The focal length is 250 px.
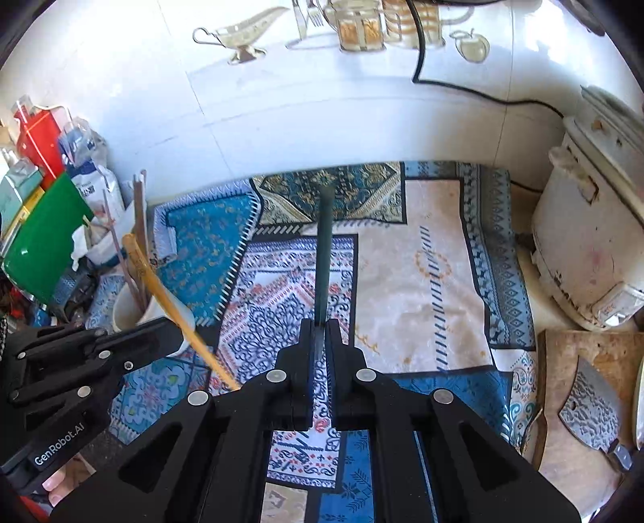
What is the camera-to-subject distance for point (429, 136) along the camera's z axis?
0.943 feet

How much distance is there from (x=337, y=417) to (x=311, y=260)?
283mm

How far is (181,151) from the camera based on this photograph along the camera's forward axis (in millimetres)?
362

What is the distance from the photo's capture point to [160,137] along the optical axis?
13.24 inches

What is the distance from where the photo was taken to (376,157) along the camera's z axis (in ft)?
1.102

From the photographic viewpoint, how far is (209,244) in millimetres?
406

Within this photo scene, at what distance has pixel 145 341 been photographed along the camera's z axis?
0.102m

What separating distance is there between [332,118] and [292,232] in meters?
0.182

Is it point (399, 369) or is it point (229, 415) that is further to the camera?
point (399, 369)

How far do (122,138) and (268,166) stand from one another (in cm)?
31.7

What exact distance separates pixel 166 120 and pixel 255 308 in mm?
344

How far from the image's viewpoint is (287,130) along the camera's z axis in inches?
12.62

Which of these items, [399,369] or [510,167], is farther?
[510,167]

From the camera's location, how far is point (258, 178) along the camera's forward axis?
382 millimetres

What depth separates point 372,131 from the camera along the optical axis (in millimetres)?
302

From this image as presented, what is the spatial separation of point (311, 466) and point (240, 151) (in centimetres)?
44.1

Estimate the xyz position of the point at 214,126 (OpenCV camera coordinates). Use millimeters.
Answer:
(-156, -218, 320)

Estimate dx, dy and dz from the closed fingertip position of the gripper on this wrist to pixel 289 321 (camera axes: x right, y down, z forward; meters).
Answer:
(-0.033, 0.032, 0.169)

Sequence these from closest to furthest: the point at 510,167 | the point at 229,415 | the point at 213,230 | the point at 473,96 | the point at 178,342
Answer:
1. the point at 229,415
2. the point at 178,342
3. the point at 473,96
4. the point at 510,167
5. the point at 213,230

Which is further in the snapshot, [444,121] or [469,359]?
[444,121]

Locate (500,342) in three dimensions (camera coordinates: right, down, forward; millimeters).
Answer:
(219, 91, 222)

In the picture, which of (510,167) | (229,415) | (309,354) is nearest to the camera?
(229,415)

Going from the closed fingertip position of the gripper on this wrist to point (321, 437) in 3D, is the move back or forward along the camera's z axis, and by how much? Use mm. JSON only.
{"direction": "forward", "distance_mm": 85}

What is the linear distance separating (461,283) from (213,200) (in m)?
0.437

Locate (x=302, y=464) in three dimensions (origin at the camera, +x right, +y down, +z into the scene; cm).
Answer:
(-1.3, 20.7, 19.8)

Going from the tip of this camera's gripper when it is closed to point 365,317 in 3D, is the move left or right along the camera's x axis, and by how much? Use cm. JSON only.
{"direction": "right", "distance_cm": 5.7}

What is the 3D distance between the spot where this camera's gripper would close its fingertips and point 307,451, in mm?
175
